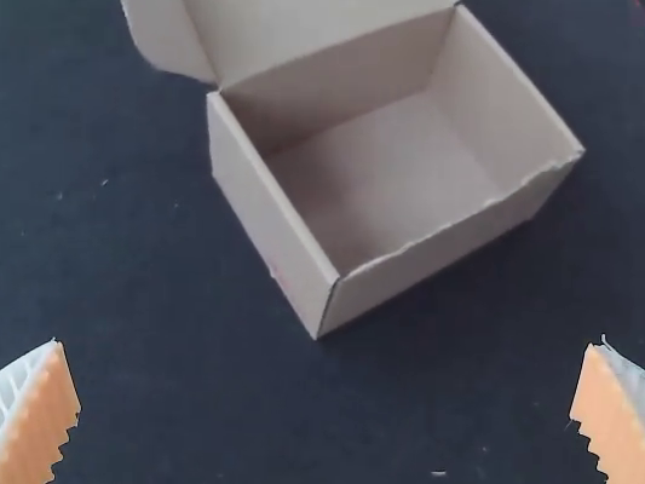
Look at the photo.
What's the length of the vector from the point at (643, 98) to the point at (330, 293)?
a) 1101 mm b) 367 mm c) 1907 mm d) 636 mm
b
depth check: the point at (4, 92) beyond the point at (330, 293)?
a) Yes b) No
a
What's the straight distance from the point at (62, 139) over to the point at (96, 30)?
a) 106 mm b) 214 mm
a
